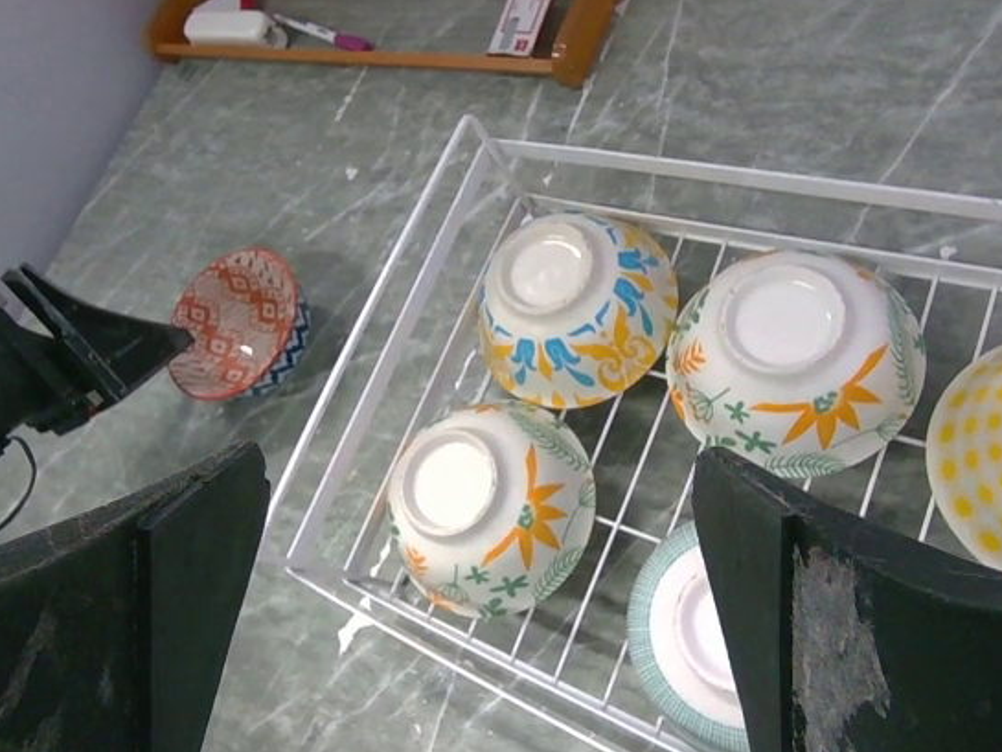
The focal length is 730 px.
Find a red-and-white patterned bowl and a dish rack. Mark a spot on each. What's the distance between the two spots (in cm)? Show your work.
Red-and-white patterned bowl: pixel (238, 309), depth ≈ 55.5 cm
Dish rack: pixel (556, 659), depth ≈ 40.4 cm
Gap in the image plane ≈ 31.4 cm
Depth gap = 55.5 - 40.4 = 15.1 cm
Distance = √(gap in the image plane² + depth gap²) = √(31.4² + 15.1²) = 34.8 cm
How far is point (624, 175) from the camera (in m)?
0.500
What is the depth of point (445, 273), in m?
0.528
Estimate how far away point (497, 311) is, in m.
0.389
